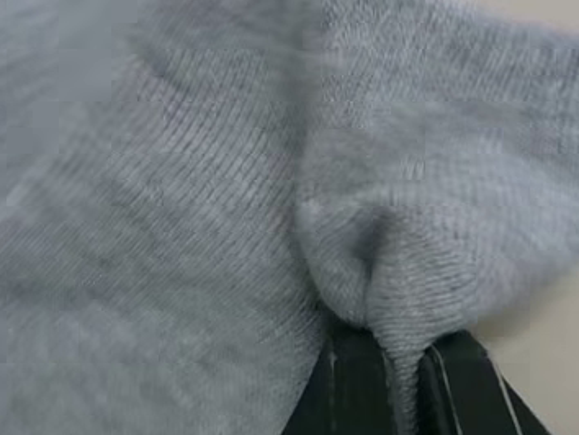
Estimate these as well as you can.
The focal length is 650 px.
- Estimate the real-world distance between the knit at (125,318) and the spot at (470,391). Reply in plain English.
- roughly 4.8 cm
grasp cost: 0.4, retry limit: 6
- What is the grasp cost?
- The grasp cost is 0.4.
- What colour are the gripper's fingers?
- Black
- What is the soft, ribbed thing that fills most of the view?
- A piece of knit fabric
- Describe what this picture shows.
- A close-up of grey ribbed knit fabric being pinched by the black fingers of a gripper, with a pale beige surface behind it.
